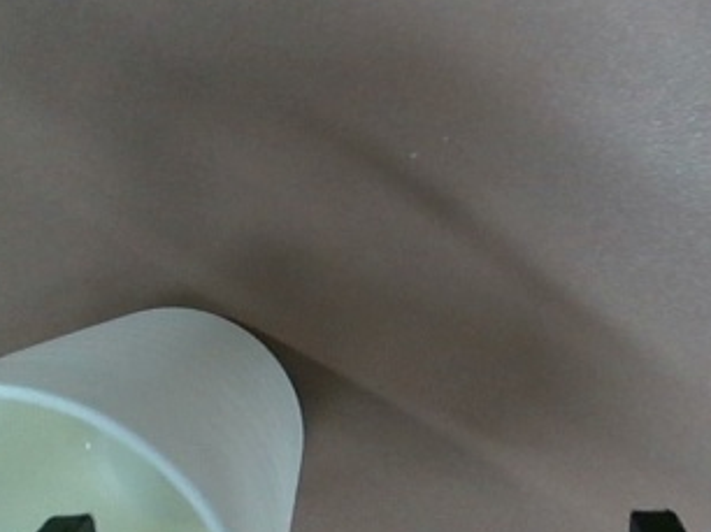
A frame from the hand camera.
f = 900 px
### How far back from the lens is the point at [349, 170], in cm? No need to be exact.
19 centimeters.

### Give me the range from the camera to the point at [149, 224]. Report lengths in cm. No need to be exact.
20 centimeters.

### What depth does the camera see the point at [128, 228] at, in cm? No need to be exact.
20 centimeters.

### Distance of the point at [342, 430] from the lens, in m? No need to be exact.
0.21 meters.

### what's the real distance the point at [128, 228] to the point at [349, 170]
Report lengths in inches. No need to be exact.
2 inches.

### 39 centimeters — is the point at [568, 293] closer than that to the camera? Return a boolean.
True

